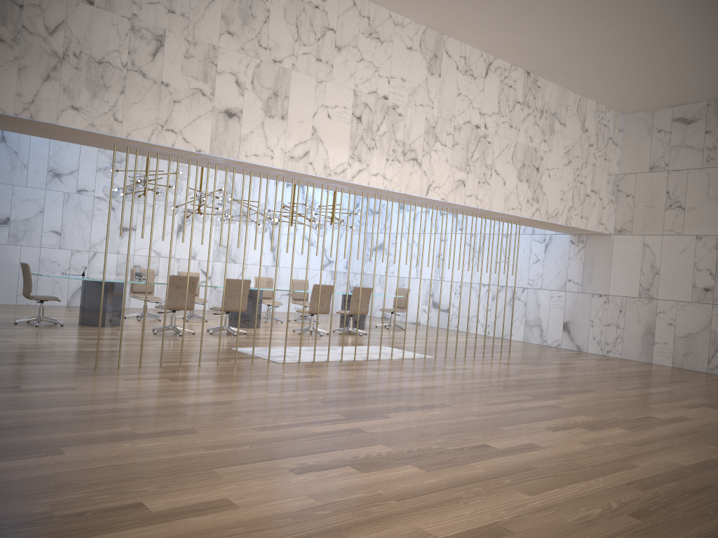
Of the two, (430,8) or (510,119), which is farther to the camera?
(510,119)

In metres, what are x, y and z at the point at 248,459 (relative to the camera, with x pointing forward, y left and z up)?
(4.12, 0.73, -1.26)

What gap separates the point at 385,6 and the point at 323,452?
654 cm

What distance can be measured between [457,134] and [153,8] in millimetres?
4886

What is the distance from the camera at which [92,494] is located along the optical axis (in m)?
3.31

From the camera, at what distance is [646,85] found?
10.9 metres

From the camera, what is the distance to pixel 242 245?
16390 mm

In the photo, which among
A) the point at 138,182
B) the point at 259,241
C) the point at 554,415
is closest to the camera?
the point at 554,415

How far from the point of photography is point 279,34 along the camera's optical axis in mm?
7650

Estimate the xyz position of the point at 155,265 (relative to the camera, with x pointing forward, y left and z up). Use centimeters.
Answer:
(1495, 490, 8)

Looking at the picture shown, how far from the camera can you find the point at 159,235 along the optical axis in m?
15.0

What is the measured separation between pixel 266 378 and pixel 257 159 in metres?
2.63

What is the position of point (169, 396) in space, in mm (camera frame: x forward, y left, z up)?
(5771, 1760, -1181)

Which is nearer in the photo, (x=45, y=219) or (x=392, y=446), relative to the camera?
(x=392, y=446)

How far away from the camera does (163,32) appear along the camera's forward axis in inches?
266

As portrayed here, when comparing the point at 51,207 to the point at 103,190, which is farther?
the point at 51,207

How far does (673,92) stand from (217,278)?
1102 cm

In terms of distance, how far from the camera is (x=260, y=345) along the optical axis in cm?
994

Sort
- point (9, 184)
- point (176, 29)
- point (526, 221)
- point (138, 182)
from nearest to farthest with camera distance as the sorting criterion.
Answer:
point (176, 29) < point (138, 182) < point (526, 221) < point (9, 184)

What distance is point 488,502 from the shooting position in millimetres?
3679

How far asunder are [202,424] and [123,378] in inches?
75.7

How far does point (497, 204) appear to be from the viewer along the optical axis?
10.4 m

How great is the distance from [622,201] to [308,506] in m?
11.2
